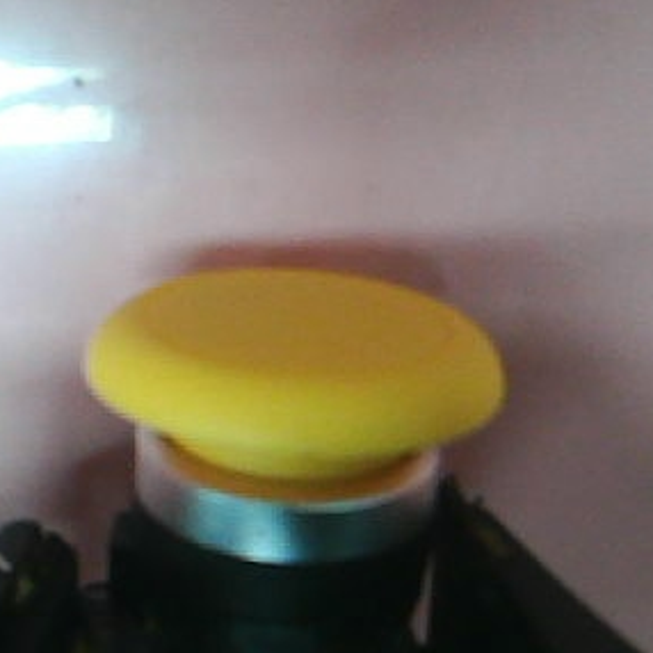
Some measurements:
The longest visible dimension of the yellow-capped push button at (277, 371) is 39 mm.
